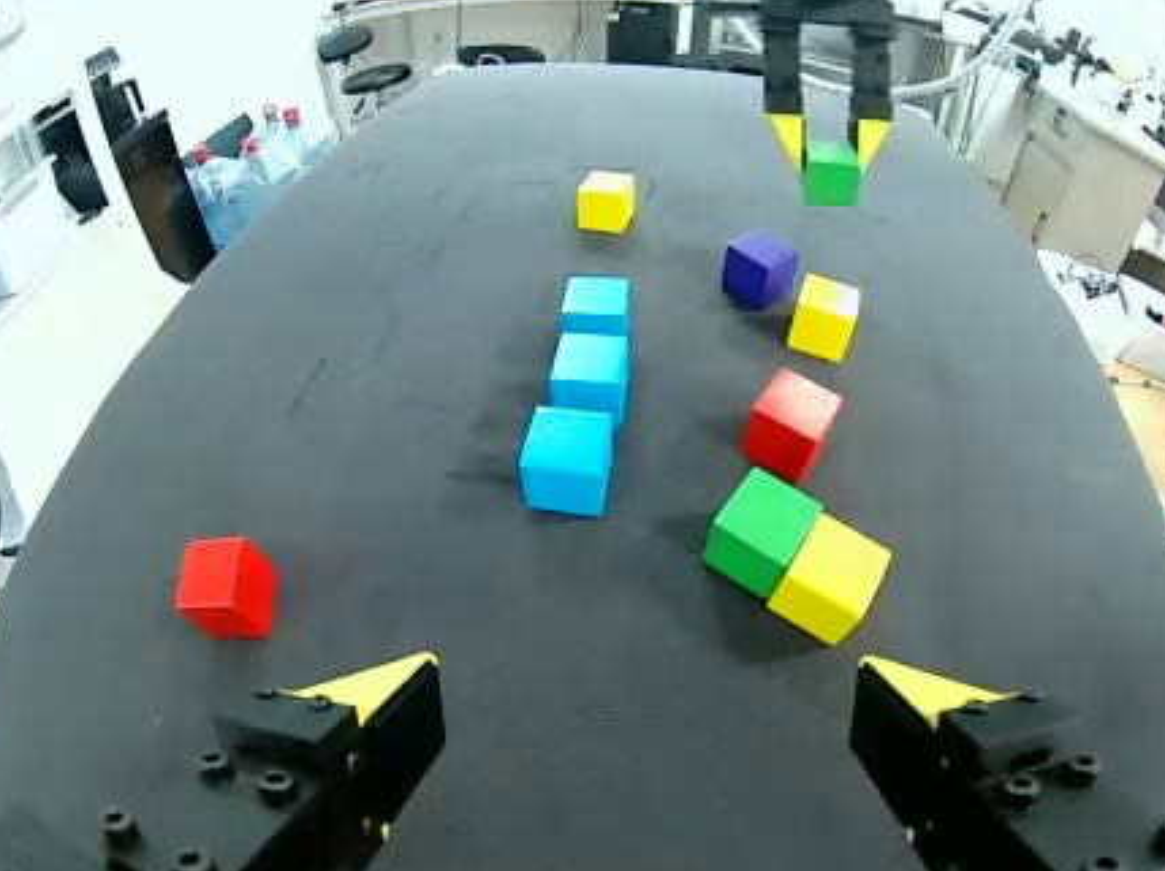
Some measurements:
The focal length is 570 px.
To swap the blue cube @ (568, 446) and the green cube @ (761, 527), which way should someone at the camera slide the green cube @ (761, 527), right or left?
left
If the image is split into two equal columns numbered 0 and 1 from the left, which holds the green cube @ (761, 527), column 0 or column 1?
column 1
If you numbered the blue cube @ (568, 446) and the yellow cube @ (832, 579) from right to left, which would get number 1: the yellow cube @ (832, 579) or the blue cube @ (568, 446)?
the yellow cube
